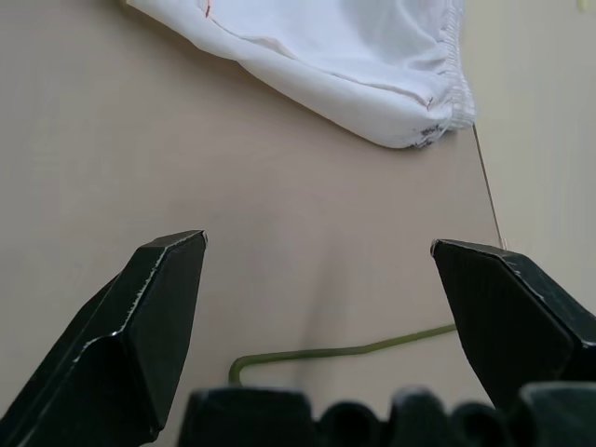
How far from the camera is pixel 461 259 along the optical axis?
0.086 metres

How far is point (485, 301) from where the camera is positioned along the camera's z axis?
0.250ft

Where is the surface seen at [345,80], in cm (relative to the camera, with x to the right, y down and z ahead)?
(3.1, -8.1, 20.9)

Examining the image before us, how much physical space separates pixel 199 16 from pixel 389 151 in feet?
0.454

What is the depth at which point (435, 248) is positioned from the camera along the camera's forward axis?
0.337 ft

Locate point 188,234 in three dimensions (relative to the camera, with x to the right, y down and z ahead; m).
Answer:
(-0.028, 0.003, 0.098)

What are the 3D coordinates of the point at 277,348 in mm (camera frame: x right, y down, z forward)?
(-7, 57, 164)

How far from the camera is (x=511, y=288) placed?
6.8cm

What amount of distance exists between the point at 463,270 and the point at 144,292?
69 mm

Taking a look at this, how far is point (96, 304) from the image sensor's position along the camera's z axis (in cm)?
6.1

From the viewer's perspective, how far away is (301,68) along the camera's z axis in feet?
0.630

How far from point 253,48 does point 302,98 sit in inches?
1.43

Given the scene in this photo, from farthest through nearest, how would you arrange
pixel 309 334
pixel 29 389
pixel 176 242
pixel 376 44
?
1. pixel 376 44
2. pixel 309 334
3. pixel 176 242
4. pixel 29 389

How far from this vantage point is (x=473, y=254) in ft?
0.262

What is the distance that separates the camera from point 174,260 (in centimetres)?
7.5

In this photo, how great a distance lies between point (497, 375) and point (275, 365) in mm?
106

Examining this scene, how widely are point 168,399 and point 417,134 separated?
0.725 ft

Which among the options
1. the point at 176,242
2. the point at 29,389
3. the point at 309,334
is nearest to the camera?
the point at 29,389

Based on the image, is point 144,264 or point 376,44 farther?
point 376,44

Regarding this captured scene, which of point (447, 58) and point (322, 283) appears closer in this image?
point (322, 283)

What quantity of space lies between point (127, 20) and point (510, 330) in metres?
0.196

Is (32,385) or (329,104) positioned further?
(329,104)

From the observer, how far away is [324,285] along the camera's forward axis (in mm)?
189
